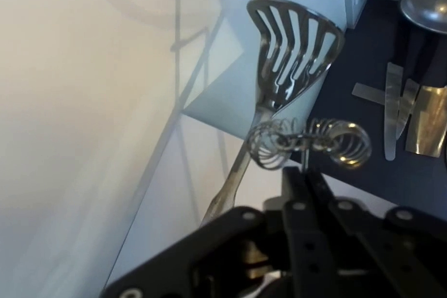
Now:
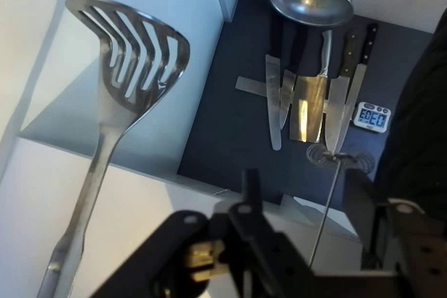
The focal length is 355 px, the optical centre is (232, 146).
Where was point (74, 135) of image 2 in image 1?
[216, 119]
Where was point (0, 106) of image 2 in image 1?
[175, 87]
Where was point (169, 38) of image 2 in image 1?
[327, 33]
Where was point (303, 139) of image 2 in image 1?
[420, 152]
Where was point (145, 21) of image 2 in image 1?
[311, 18]
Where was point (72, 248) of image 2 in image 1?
[226, 201]
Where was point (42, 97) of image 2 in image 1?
[201, 83]
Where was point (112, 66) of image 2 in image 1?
[268, 57]
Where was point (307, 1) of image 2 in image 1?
[442, 8]
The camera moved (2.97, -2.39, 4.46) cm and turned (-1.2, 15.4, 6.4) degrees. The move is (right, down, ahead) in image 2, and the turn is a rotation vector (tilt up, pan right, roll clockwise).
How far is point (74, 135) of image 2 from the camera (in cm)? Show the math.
Same point in image 1: (216, 119)
Lens distortion: small
Corrected for the turn = (216, 119) rotated by (1.2, -15.4, -6.4) degrees = (113, 117)
Disparity in x = 113 − 74 = 39 px
Pixels from centre = 113 − 232 = -119 px
Depth = (focal length × move right − pixels from centre × move ahead) ÷ disparity = (355 × 2.97 − (-119) × 4.46) ÷ 39 = (1054.35 − (-530.74)) ÷ 39 = 1585.09 ÷ 39 = 40.6 cm
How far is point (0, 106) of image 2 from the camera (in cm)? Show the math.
Same point in image 1: (175, 87)
Lens distortion: small
Corrected for the turn = (175, 87) rotated by (1.2, -15.4, -6.4) degrees = (62, 87)
Disparity in x = 62 − 0 = 62 px
Pixels from centre = 62 − 232 = -170 px
Depth = (focal length × move right − pixels from centre × move ahead) ÷ disparity = (355 × 2.97 − (-170) × 4.46) ÷ 62 = (1054.35 − (-758.2)) ÷ 62 = 1812.55 ÷ 62 = 29.2 cm
